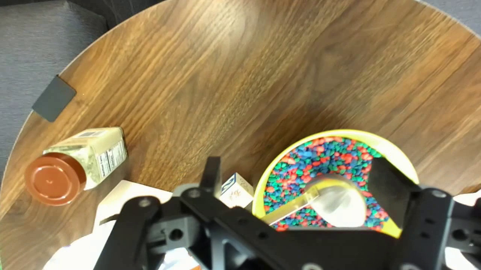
A point further along the ray from the metal ladle past the spice jar lies on which side of the spice jar, right or left?
Left.
Looking from the camera, where would a wedge on the metal ladle stop it from drifting sideways into the brown lid, left or right?
Left.
Suppose a robot must pull the spice jar, not push it, so it ends up further off-centre in the image. Which side of the spice jar should the gripper hold, right or left?
Left.
